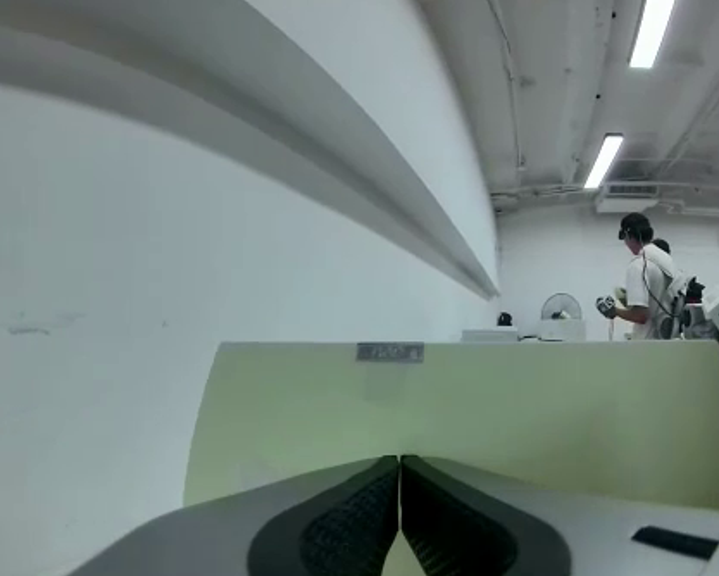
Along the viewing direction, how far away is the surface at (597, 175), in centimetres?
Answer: Approximately 239 centimetres
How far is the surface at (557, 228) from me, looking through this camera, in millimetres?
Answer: Approximately 3960 millimetres
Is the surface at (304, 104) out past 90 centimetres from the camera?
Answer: No
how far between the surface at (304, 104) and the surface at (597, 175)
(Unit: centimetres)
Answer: Approximately 375 centimetres
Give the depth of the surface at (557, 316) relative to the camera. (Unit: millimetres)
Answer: Approximately 3220 millimetres
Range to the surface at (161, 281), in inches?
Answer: Approximately 13 inches
